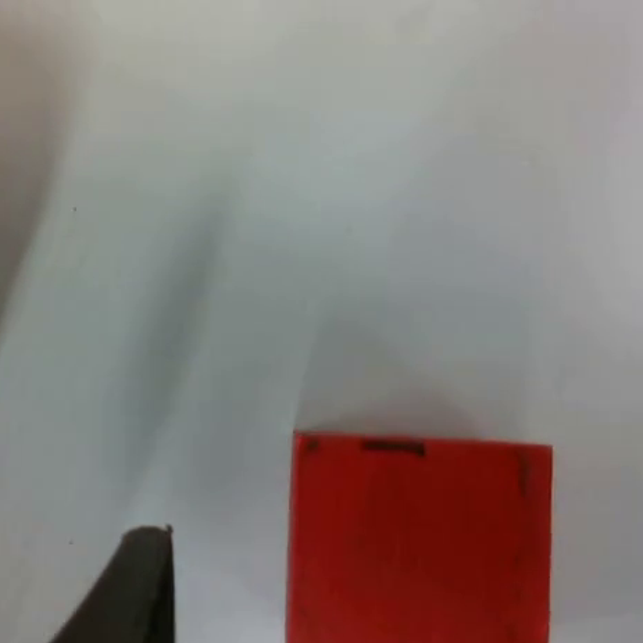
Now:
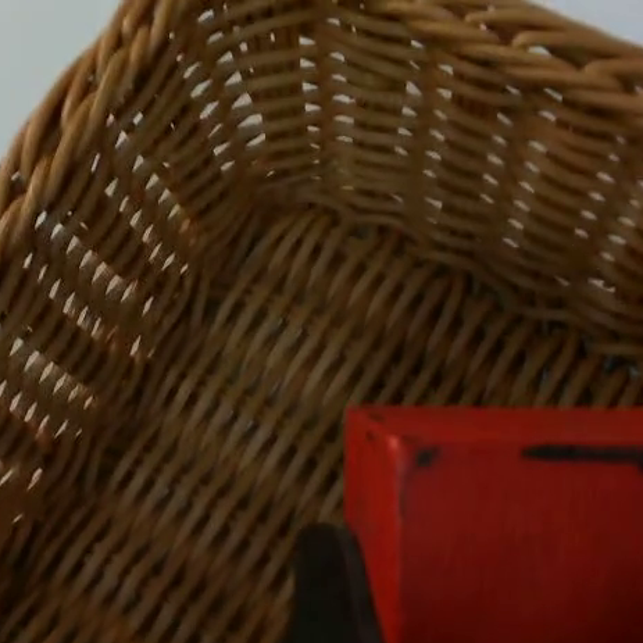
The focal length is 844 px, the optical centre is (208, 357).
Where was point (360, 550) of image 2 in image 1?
on the gripper
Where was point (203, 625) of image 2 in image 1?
out of view
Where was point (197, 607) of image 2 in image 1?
out of view
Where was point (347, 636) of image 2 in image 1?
on the gripper
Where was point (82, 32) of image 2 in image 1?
out of view
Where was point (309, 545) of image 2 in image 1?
on the gripper
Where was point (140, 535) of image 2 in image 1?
out of view
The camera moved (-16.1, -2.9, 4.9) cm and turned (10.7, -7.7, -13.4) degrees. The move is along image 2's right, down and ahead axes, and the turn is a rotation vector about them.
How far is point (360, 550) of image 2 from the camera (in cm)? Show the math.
In image 1: it moves with the camera, so can't triangulate
Estimated depth ≈ 10.8 cm
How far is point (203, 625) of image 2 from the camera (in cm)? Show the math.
In image 1: out of view, so can't triangulate
Estimated depth ≈ 19.4 cm
